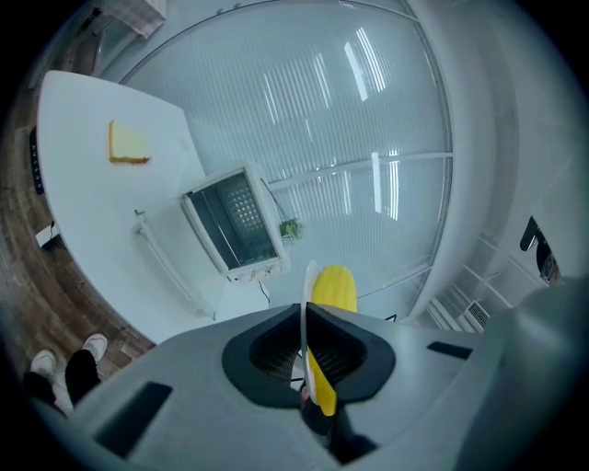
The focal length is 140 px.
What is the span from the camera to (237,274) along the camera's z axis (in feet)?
1.730

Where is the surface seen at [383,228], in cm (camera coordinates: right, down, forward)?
(58.1, -4.7, 85.6)

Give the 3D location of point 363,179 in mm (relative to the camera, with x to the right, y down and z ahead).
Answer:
(366, -308, 694)

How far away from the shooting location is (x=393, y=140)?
59.2cm

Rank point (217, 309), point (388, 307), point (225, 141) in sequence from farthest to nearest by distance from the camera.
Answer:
point (388, 307) → point (225, 141) → point (217, 309)

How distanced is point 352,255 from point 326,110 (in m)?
0.869

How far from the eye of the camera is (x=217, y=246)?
488 mm

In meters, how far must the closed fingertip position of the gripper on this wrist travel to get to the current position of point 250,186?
0.392

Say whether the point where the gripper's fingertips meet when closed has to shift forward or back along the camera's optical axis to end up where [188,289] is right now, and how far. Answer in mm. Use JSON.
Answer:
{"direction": "forward", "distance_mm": 201}

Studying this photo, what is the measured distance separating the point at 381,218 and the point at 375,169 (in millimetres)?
317

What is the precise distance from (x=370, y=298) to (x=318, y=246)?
35.66 inches

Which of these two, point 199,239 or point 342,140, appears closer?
point 199,239

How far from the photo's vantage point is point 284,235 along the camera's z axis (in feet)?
1.817

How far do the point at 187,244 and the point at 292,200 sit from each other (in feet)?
1.682

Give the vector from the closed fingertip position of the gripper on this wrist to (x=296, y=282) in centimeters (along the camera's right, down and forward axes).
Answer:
(-1.4, 29.7, 88.0)

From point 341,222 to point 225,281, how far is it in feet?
2.256

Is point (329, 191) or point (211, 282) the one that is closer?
point (211, 282)

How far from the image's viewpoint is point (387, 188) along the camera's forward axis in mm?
727

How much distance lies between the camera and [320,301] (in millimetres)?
123

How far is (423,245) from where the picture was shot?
3.251 feet

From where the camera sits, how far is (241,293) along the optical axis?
0.622 metres

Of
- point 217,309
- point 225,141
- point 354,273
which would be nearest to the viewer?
point 217,309

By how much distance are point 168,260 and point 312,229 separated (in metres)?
0.678

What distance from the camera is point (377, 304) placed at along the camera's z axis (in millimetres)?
1326

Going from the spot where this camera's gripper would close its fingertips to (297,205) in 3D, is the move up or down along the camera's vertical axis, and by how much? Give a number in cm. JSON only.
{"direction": "up", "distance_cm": 21.3}

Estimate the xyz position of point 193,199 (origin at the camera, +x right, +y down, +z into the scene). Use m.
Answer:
(-0.355, -0.125, 0.403)

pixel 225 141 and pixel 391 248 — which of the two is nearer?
pixel 225 141
